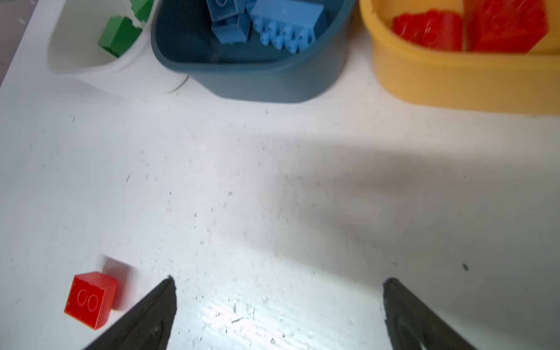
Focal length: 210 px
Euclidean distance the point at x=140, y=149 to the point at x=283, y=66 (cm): 20.8
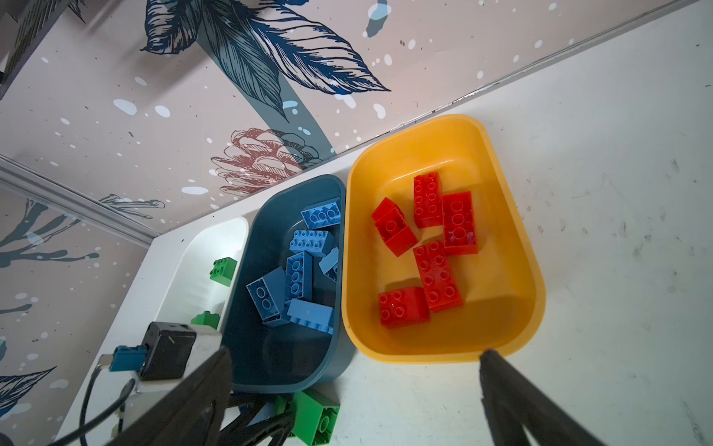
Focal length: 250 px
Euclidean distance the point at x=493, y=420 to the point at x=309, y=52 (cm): 43.7
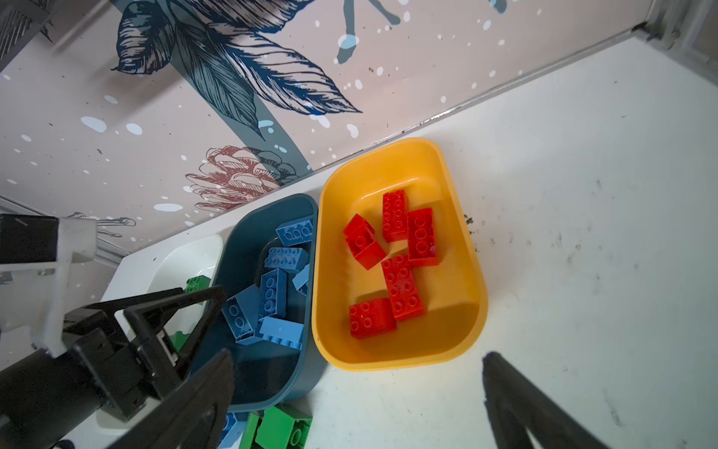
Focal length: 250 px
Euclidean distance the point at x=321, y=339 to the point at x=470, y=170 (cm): 26.8
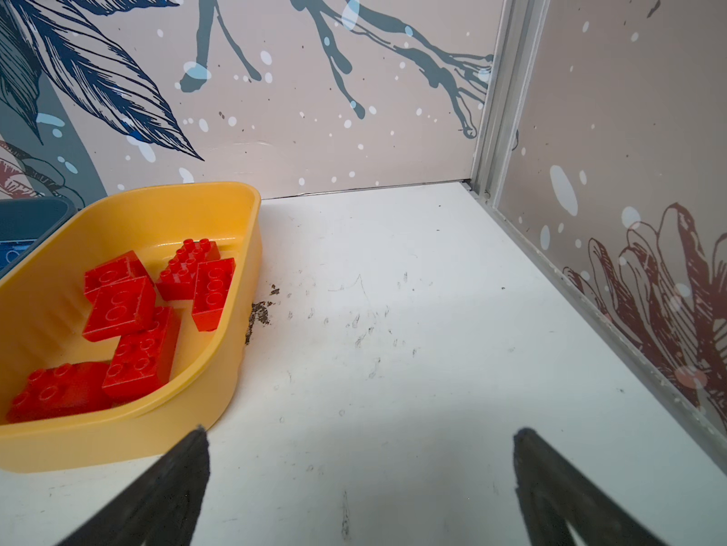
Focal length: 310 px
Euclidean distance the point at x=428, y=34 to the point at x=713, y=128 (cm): 30.6
